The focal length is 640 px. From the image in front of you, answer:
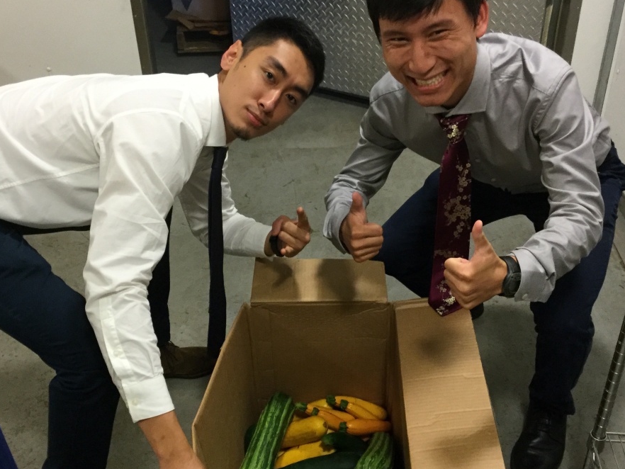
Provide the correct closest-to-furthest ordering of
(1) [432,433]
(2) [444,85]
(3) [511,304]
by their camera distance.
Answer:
(1) [432,433], (2) [444,85], (3) [511,304]

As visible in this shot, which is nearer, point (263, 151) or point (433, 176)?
point (433, 176)

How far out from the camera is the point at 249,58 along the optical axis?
131 centimetres

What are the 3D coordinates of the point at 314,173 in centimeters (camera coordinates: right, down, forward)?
(1, -27, 281)

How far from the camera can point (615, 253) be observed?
233 cm

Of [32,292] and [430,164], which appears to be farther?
[430,164]

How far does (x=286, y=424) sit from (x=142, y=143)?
73 centimetres

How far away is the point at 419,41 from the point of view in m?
1.19

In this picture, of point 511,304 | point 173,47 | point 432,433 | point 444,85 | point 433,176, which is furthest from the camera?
point 173,47

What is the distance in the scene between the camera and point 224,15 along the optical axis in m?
3.96

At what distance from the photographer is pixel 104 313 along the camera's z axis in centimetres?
104

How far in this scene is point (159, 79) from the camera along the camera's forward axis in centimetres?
125

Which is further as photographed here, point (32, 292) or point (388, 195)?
point (388, 195)

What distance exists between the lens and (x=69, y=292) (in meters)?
1.26

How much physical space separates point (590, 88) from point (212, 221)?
2.06 m

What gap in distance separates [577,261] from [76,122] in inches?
39.6

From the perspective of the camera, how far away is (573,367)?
4.84ft

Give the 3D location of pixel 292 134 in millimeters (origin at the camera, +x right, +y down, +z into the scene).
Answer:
(-99, -489, 3137)

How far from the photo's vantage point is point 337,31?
10.8ft

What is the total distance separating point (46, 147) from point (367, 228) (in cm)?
67

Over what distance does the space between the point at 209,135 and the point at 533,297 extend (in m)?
0.70

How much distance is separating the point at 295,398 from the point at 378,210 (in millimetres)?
1153

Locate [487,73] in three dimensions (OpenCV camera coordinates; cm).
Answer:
(36, -33, 132)
